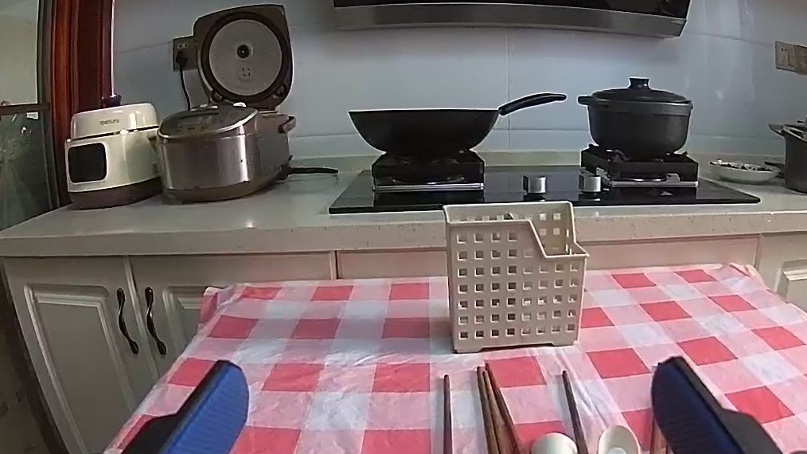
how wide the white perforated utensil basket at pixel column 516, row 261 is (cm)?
Approximately 15 centimeters.
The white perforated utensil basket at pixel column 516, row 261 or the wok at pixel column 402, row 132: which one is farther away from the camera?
The wok.
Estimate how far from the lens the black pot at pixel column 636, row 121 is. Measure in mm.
Approximately 938 millimeters.
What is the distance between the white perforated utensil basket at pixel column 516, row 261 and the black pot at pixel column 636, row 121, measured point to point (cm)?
Approximately 59 centimeters.
